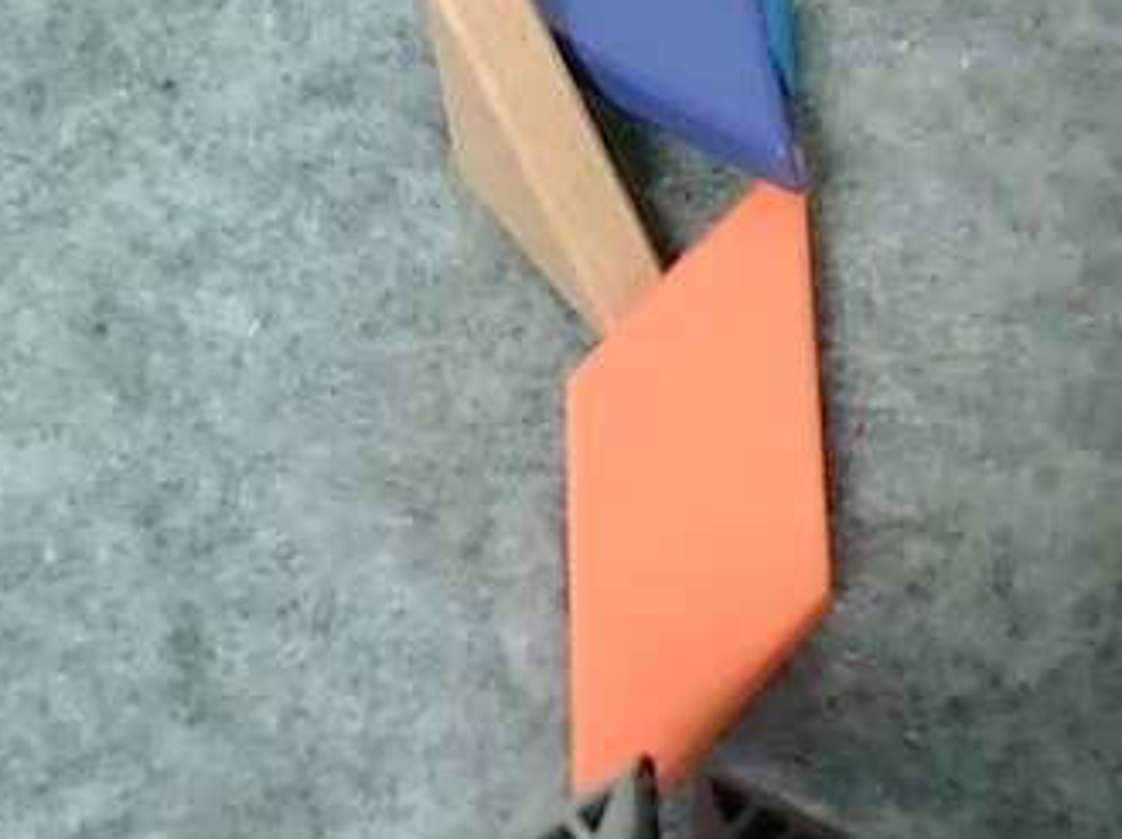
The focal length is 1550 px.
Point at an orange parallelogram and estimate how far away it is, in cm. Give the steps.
Location: (704, 492)
Endpoints: (692, 248), (701, 753)
Size in the image = sqrt((701 - 692)^2 + (753 - 248)^2) = 505 px
True size: about 4.8 cm
Distance from the camera = focal length * true size / size in the image = 1550 * 4.8 / 505 = 14.7 cm
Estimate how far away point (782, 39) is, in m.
0.151
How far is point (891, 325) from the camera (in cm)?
15.2
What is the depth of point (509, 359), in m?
0.155
